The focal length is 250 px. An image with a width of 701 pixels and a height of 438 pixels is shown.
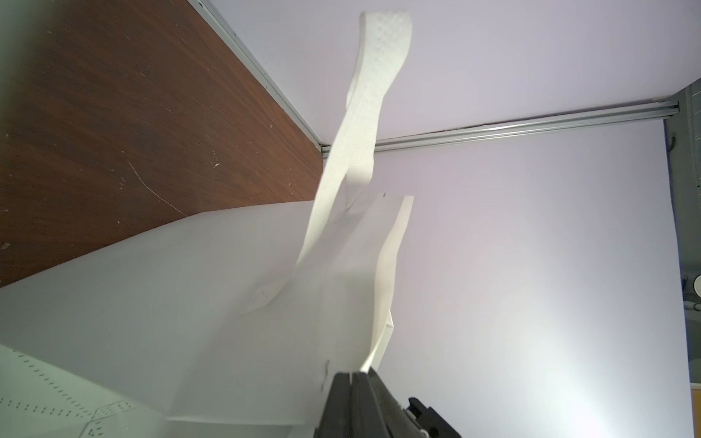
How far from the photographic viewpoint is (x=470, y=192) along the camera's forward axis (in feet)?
2.333

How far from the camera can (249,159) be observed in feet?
1.501

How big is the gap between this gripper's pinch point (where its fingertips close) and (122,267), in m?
0.222

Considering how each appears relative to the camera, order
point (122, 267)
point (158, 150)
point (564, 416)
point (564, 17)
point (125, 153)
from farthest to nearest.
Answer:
1. point (564, 416)
2. point (564, 17)
3. point (158, 150)
4. point (125, 153)
5. point (122, 267)

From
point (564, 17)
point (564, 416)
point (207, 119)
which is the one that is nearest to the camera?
point (207, 119)

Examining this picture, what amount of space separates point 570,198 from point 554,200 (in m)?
0.035

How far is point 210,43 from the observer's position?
382mm

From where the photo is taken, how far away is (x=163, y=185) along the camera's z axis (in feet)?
0.988

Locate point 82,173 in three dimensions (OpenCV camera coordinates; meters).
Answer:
(-0.250, -0.056, 0.228)

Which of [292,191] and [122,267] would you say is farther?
[292,191]

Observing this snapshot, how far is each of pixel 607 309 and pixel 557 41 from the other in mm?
566

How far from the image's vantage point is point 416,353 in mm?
692

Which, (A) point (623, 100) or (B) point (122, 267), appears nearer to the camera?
(B) point (122, 267)

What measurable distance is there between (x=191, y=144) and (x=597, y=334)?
910 mm

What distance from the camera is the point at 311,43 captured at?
0.463 m

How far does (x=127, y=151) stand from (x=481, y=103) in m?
0.707

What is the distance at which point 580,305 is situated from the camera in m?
0.600

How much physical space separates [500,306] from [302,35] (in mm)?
734

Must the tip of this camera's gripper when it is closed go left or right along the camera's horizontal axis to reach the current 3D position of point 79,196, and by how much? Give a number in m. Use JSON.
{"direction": "left", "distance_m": 0.250}

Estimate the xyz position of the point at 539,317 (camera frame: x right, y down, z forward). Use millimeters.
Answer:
(477, 188, 621)

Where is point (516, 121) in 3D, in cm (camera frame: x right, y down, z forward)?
(45.8, -30.0, 68.0)

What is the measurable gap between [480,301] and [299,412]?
26.71 inches

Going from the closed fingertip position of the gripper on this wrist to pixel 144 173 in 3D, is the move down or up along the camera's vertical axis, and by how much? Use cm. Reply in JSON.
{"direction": "up", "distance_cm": 11.9}

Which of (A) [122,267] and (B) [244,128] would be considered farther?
(B) [244,128]

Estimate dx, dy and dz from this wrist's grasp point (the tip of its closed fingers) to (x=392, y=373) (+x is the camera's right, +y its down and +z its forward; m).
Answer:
(0.119, 0.312, 0.606)

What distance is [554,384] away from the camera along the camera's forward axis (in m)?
0.592

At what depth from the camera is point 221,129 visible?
0.394 m
